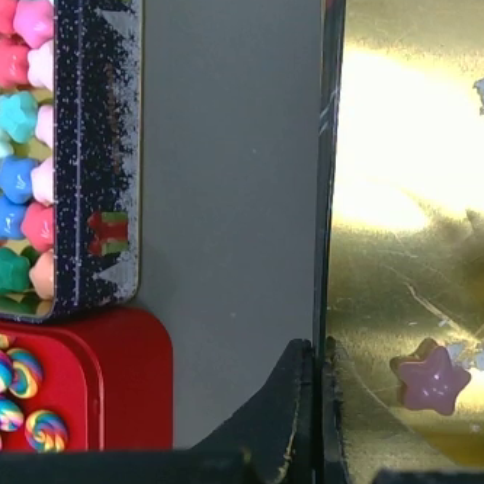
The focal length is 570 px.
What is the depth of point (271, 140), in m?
0.252
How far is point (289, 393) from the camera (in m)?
0.105
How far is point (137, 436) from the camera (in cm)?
25.7
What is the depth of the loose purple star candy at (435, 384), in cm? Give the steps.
Physical size ≈ 2.4 cm
Edges: (403, 399), (467, 371)
Apparent size = sqrt((467 - 403)^2 + (399 - 371)^2) = 70 px
Distance from the camera = focal length * physical size / apparent size = 570 * 2.4 / 70 = 19.5 cm
